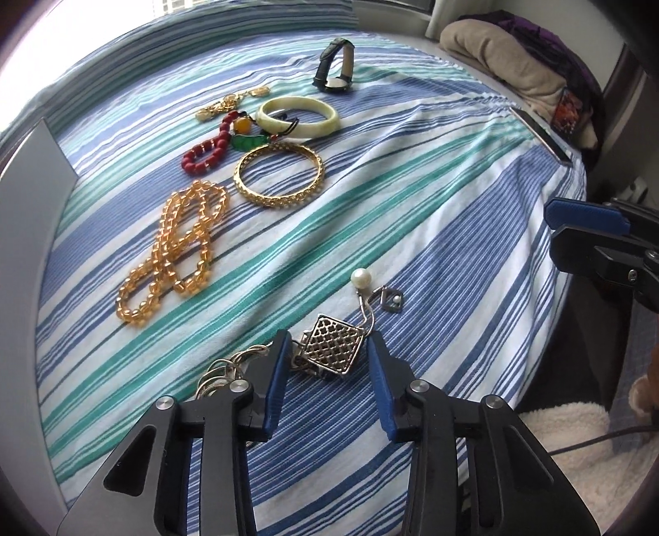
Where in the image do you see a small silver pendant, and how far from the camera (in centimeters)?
(391, 302), 14.0 centimeters

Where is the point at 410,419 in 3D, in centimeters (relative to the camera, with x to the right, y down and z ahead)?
(2.7, 4.6, 6.7)

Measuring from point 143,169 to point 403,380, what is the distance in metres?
0.258

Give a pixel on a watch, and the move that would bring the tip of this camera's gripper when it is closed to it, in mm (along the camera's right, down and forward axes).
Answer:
(335, 82), offset (11, -268, 116)

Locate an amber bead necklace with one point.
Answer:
(177, 247)

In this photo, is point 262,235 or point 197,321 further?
point 262,235

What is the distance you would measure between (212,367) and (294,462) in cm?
6.4

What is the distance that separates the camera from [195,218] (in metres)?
0.153

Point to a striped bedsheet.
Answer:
[411, 186]

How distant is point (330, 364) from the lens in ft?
0.380

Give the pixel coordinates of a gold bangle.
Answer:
(280,204)

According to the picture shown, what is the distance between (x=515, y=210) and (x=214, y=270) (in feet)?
0.828

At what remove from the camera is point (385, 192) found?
176 mm

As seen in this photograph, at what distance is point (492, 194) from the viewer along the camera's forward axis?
19.1cm

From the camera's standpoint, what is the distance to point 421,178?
0.188 metres

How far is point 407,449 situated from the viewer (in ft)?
0.338

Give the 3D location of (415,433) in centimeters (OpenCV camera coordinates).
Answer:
(2.8, 5.0, 6.5)

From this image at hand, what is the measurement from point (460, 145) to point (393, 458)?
0.927 feet

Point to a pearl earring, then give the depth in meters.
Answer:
(360, 276), 0.139 meters

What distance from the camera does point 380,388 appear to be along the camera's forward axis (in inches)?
3.38

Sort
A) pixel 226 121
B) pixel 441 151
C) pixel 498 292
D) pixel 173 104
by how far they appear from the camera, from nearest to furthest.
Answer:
pixel 498 292 < pixel 226 121 < pixel 441 151 < pixel 173 104

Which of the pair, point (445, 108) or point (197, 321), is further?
point (445, 108)

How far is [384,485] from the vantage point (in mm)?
94
